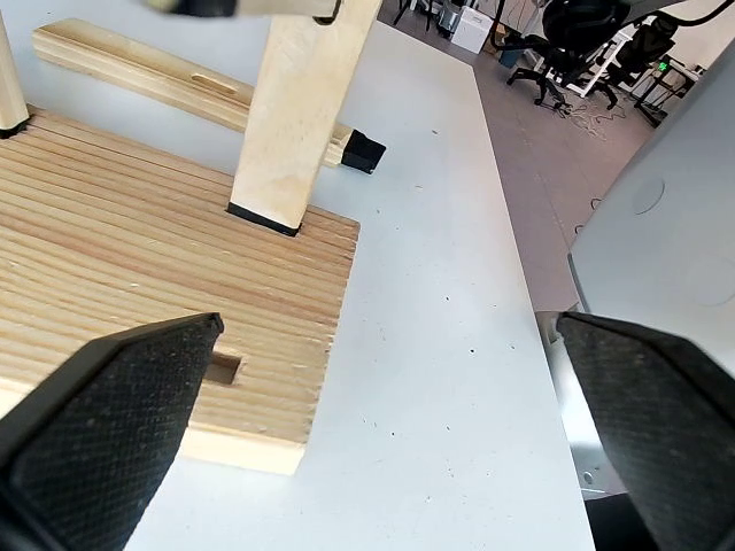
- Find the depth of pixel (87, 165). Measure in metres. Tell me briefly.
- The depth of pixel (87, 165) is 0.16 metres.
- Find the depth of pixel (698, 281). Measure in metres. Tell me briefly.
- The depth of pixel (698, 281) is 0.15 metres.
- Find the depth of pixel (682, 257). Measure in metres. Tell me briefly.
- The depth of pixel (682, 257) is 0.16 metres.
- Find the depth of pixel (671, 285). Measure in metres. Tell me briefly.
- The depth of pixel (671, 285) is 0.16 metres.
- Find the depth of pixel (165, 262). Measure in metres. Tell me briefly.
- The depth of pixel (165, 262) is 0.15 metres.
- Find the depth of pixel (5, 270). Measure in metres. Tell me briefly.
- The depth of pixel (5, 270) is 0.12 metres.
